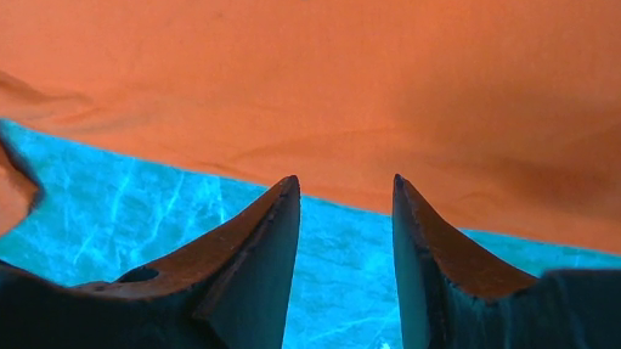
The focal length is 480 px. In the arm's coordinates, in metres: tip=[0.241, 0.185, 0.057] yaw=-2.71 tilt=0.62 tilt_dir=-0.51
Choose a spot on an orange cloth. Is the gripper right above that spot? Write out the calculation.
Orange cloth: at (509, 35)
Going straight down, the gripper lands at: (394, 134)
Error right in the image: about 0.039 m
Error up in the image: about 0.042 m
Image right, in the arm's axes = (cos(yaw), sin(yaw)) = (cos(-2.71), sin(-2.71)) = (-0.908, -0.418)
Image up, in the arm's axes = (-sin(yaw), cos(yaw)) = (0.418, -0.908)
Move = error right * image right + error up * image up = 0.039 * (-0.908, -0.418) + 0.042 * (0.418, -0.908) = (-0.018, -0.054) m
Goal = tip + move = (0.241, 0.185) + (-0.018, -0.054) = (0.223, 0.131) m
Distance to move = sqrt((-0.018)^2 + (-0.054)^2) = 0.057 m
Lined up (within 0.02 m)? 0.057 >= 0.02, so no
